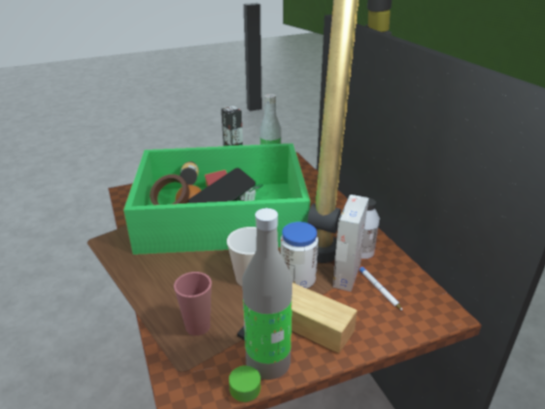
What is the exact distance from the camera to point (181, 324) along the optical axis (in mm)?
870

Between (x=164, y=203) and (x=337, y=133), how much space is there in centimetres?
54.2

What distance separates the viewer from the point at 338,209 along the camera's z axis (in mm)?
981

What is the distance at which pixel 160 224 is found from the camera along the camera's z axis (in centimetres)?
101.4

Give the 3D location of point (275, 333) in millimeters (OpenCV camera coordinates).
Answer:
(4, 198, 715)

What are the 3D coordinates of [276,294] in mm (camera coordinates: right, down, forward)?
(5, 130, 674)

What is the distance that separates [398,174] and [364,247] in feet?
0.769

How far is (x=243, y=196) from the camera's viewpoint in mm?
1219

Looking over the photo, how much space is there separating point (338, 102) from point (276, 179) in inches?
18.23

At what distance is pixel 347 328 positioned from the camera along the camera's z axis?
81.1 cm

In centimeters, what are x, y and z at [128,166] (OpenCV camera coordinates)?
(-86.1, -22.6, 276.6)

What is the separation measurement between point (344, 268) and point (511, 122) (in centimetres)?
39.0

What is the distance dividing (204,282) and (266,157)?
1.699ft

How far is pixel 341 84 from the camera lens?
33.85 inches

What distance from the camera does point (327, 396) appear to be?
1.450 m

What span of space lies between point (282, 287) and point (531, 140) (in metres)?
0.482

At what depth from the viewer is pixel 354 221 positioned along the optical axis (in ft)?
2.839

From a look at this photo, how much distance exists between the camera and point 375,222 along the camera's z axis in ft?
3.268
